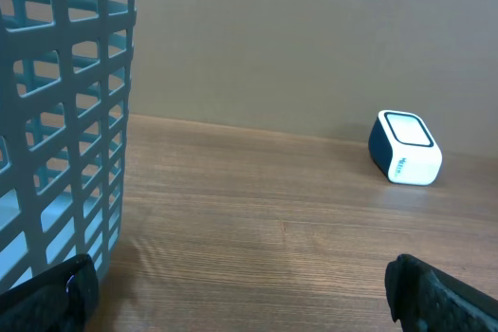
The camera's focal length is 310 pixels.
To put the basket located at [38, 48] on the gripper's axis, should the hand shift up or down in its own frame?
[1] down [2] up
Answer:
[2]
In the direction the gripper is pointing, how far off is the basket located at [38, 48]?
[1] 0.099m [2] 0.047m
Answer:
[2]
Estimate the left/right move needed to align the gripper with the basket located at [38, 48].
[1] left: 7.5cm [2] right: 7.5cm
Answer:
[1]
